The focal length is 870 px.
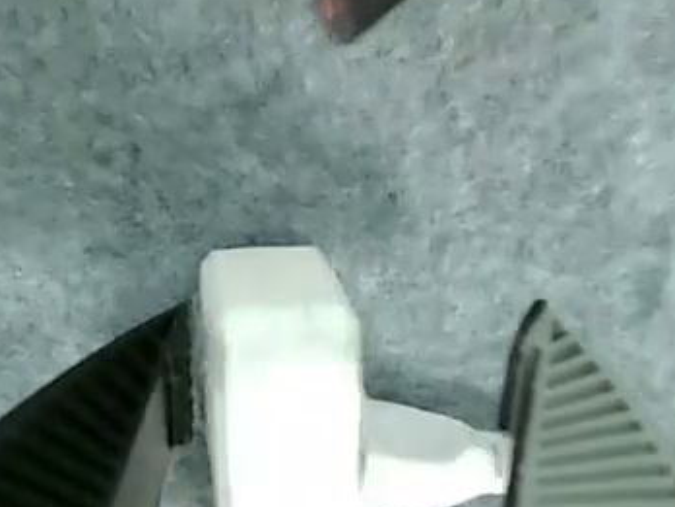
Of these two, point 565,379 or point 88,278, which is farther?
point 88,278

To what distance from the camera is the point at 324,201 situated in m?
0.138

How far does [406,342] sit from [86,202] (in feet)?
0.187

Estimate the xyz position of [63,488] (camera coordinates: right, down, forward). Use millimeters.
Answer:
(-29, 25, 92)

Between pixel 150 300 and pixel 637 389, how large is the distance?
8.1 centimetres

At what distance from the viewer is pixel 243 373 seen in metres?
0.110

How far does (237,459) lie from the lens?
115 millimetres

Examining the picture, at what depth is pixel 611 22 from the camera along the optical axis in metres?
0.130

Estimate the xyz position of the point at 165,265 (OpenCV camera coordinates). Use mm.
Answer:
(-28, 2, 141)

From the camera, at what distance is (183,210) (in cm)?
13.8

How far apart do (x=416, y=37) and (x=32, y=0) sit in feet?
0.188

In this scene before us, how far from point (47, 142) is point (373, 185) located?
2.03 inches

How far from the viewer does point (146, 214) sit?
0.452ft

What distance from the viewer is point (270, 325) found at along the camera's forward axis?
0.113m

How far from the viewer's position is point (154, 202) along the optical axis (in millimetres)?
137

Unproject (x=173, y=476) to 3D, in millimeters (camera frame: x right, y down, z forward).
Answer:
(-29, 40, 155)

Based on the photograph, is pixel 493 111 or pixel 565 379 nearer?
pixel 565 379

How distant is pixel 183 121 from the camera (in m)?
0.133

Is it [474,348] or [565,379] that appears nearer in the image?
[565,379]

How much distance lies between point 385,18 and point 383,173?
24 millimetres

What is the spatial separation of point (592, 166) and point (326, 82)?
0.139 ft
